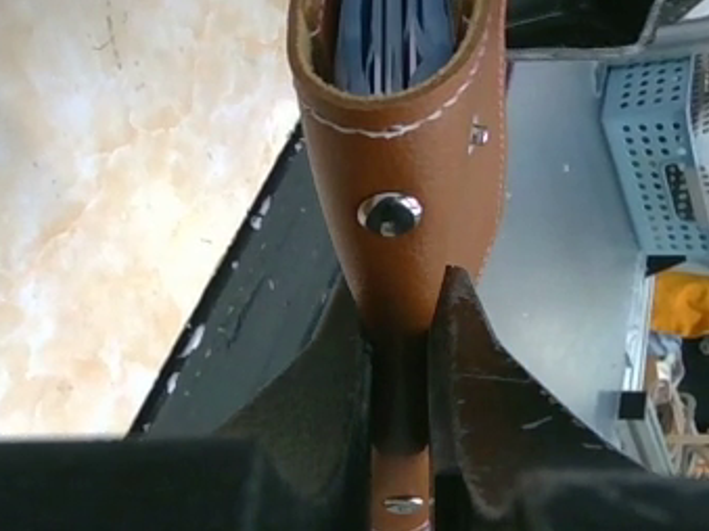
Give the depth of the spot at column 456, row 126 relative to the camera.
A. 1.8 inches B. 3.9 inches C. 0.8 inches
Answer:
B. 3.9 inches
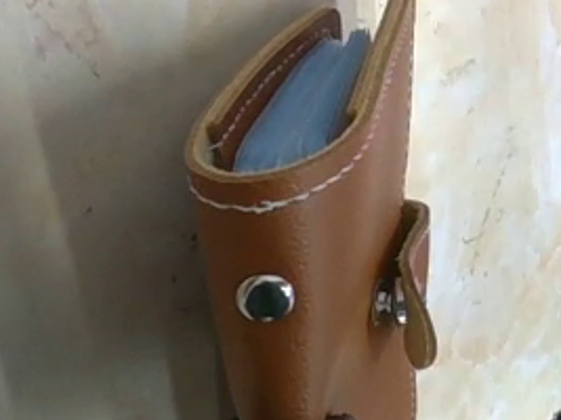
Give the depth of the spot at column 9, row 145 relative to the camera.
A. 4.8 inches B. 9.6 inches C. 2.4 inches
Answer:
A. 4.8 inches
